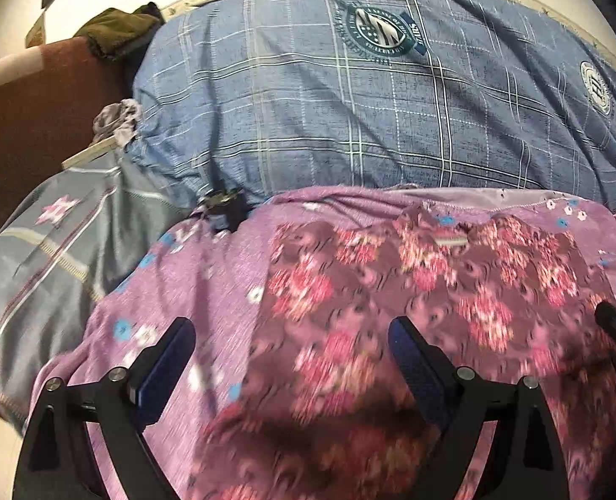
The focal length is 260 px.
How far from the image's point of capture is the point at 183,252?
0.311 m

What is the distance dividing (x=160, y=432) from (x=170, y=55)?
1.941ft

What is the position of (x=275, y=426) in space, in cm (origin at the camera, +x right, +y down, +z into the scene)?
(-1.8, 10.8, 13.2)

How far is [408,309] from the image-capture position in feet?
0.632

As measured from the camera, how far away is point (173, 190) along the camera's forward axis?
1.339 ft

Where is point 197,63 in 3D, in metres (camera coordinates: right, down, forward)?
(-0.193, -0.339, 0.350)

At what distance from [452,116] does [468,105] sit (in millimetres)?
35

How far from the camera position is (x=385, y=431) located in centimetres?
12.5

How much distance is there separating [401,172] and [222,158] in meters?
0.287

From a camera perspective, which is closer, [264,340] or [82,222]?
[264,340]

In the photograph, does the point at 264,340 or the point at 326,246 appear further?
the point at 326,246

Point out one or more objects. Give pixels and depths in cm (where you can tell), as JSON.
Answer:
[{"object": "big blue checked pillow", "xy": [347, 111], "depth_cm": 34.4}, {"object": "olive cloth", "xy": [119, 26]}, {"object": "purple flowered sheet", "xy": [203, 275], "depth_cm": 27.4}]

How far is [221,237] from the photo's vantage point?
35.5 cm

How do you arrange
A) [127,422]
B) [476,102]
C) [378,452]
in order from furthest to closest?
1. [476,102]
2. [378,452]
3. [127,422]

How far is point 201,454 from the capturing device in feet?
0.412

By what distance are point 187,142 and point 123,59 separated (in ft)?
1.349

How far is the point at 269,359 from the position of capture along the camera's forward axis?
16.8 centimetres

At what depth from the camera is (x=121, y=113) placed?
458 mm
